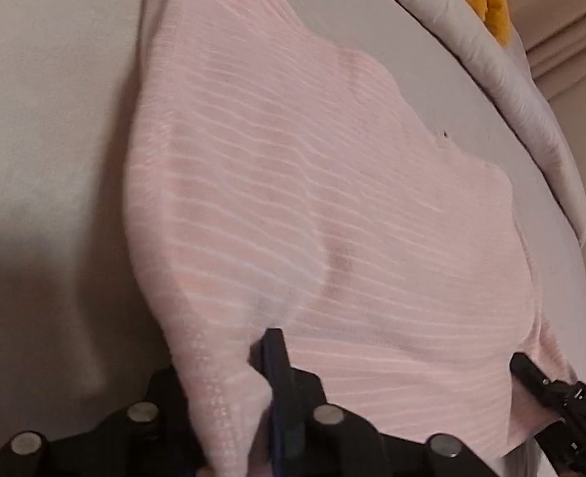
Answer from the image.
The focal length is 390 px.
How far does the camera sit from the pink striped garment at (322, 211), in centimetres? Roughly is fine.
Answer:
Its depth is about 16 cm.
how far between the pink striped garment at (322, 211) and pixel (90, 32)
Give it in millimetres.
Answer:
Roughly 123 mm in a straight line.
